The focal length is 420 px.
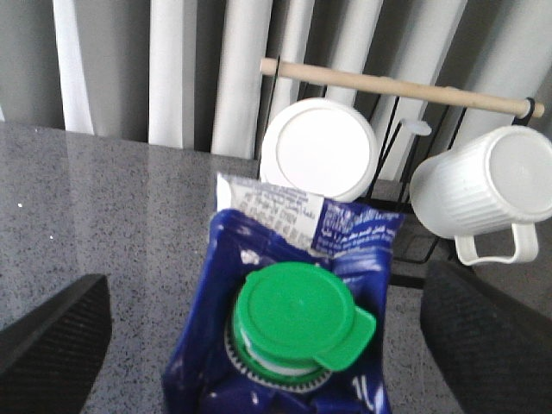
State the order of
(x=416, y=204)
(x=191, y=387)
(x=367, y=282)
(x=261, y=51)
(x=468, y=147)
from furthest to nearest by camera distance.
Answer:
(x=261, y=51), (x=416, y=204), (x=468, y=147), (x=367, y=282), (x=191, y=387)

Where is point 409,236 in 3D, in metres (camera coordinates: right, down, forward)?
(0.144, 0.053, 0.461)

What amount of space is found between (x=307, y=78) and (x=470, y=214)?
17.0 cm

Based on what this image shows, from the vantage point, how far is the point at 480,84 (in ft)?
1.627

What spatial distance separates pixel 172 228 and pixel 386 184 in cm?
27.8

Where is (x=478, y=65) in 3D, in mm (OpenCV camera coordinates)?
(234, -142, 494)

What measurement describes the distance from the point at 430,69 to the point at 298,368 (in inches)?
17.28

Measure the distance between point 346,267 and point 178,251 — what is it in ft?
0.949

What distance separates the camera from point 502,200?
0.303 metres

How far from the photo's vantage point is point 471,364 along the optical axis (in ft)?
0.265

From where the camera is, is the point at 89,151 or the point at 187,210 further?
the point at 89,151

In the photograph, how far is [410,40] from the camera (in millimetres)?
460

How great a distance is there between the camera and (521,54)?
46.1cm

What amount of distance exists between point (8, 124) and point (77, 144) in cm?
9.8

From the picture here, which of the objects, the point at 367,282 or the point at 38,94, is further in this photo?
the point at 38,94

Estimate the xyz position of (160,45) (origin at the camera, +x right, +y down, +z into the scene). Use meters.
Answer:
(-0.129, -0.159, 0.474)

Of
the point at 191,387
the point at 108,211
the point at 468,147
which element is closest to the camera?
the point at 191,387

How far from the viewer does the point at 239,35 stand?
1.472ft

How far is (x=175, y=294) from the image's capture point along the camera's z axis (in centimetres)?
35.2

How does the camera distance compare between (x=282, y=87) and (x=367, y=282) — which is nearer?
(x=367, y=282)

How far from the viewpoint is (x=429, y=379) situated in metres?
0.322

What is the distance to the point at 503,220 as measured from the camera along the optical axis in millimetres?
313

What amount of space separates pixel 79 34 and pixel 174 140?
0.158 meters
